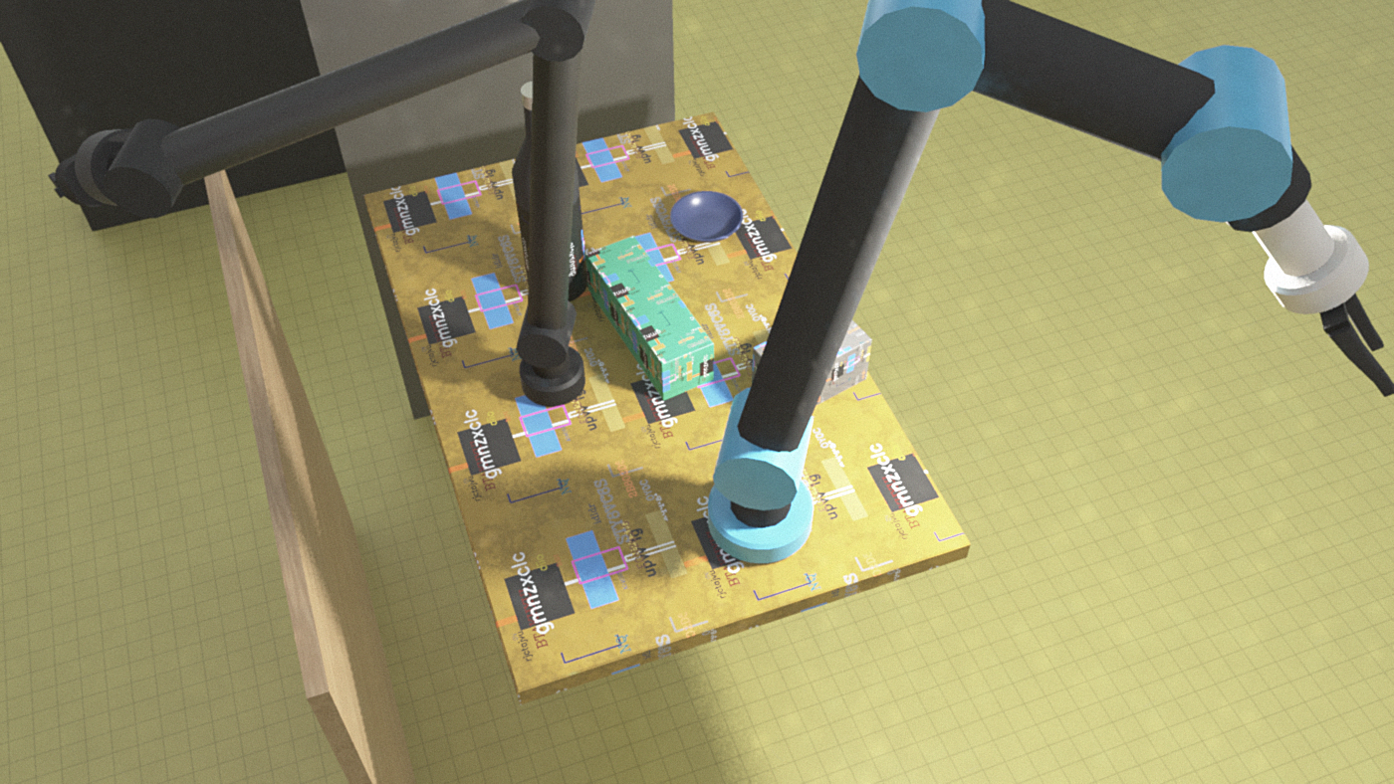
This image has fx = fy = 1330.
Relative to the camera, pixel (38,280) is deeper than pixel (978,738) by 0.65 m.
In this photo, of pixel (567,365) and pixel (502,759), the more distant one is pixel (502,759).
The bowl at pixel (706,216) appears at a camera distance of 1.76 m.
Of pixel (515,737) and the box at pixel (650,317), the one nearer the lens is the box at pixel (650,317).
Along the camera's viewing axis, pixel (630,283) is 1.60 m out.
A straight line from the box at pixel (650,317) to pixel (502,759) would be 0.85 m long.
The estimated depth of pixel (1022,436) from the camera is 2.44 m.
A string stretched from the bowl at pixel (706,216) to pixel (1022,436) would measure 0.95 m.
